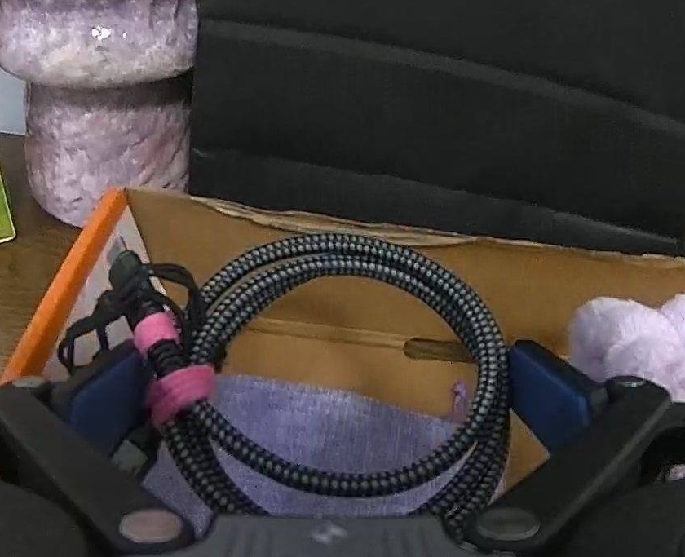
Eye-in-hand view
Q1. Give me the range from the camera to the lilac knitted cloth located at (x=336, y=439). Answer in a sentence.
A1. The lilac knitted cloth located at (x=336, y=439) sits about 22.3 cm away.

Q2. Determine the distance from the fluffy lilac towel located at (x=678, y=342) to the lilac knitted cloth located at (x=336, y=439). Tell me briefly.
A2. Close to 12.5 cm.

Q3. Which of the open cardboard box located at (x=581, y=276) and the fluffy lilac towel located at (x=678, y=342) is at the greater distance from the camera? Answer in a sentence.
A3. It's the open cardboard box.

